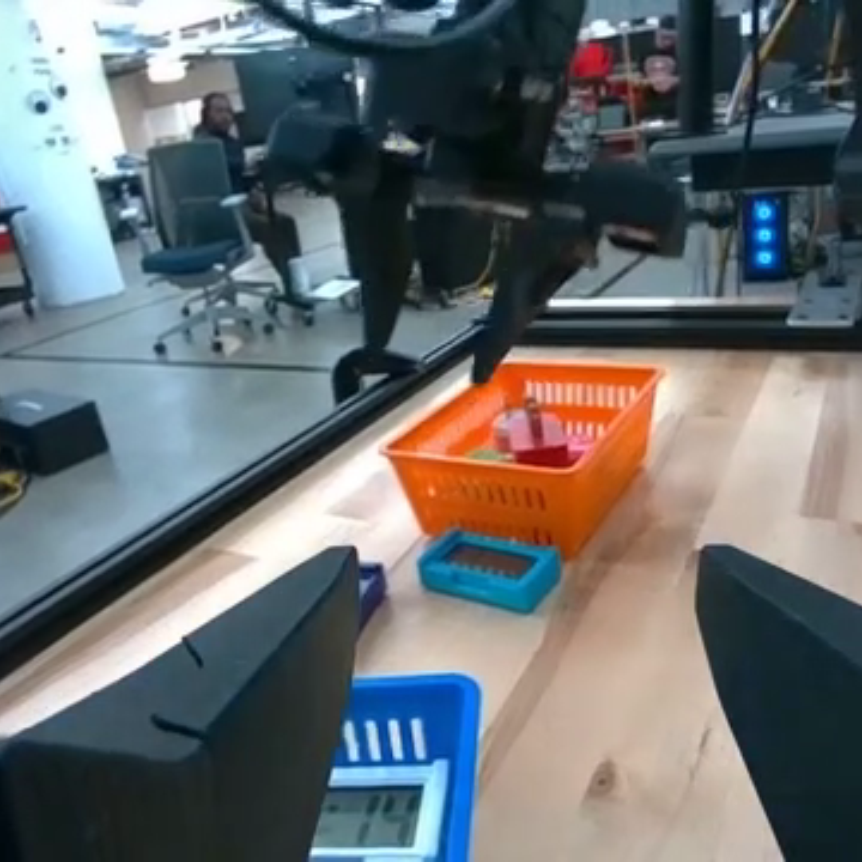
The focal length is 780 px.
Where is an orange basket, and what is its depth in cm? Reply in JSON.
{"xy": [511, 501], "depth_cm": 38.7}
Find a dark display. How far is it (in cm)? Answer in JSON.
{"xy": [367, 812], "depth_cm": 22.4}
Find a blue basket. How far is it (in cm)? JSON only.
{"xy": [432, 702], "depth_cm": 23.5}
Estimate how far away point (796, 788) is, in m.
0.081
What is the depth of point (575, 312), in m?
0.791
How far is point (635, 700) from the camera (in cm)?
29.6
